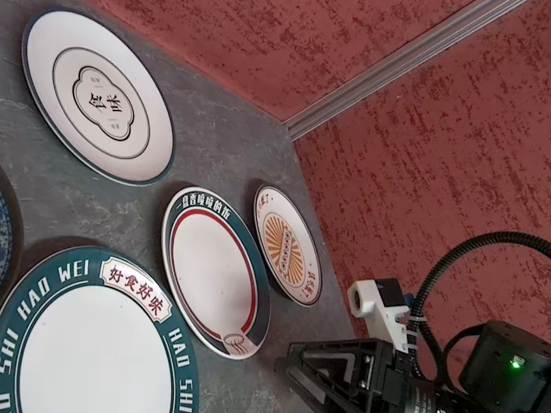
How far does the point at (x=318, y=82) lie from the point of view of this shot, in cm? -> 83.2 centimetres, roughly.
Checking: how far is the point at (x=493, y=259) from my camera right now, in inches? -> About 29.3 inches.
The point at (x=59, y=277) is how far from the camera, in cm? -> Approximately 26.2 centimetres.
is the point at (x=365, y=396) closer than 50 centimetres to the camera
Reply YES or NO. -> YES
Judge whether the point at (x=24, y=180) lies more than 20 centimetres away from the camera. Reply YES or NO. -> YES
